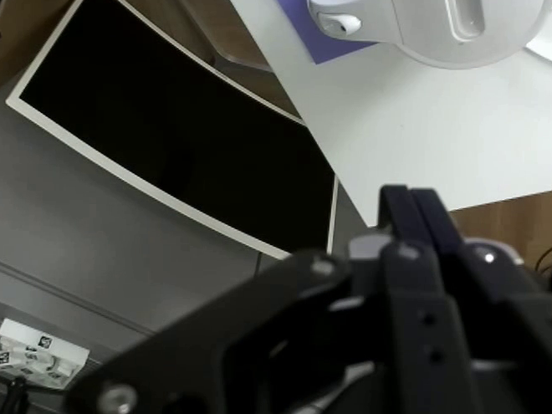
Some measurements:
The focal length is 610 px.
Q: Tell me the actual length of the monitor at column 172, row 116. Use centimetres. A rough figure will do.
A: 72
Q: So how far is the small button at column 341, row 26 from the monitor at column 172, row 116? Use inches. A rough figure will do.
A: 36
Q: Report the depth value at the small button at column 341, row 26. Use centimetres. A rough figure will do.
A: 44
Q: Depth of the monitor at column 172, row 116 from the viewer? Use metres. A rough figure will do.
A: 1.30
